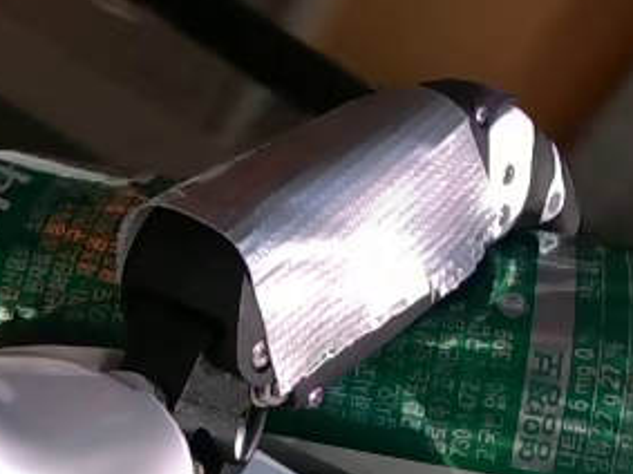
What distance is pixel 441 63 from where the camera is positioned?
103.30 inches

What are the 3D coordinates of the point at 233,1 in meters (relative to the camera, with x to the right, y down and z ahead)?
(-0.066, -0.191, 0.719)

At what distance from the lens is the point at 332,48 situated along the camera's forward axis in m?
2.71

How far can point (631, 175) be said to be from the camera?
2.38 meters

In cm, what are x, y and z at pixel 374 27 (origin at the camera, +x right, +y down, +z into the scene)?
(17.7, -62.6, 263.1)

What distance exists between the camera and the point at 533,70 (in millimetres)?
2539

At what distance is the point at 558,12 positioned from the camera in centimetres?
243.0

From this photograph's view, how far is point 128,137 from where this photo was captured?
2.40 m

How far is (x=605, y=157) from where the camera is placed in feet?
7.79

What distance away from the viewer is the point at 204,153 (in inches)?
93.18

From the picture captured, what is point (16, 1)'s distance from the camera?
222.7cm
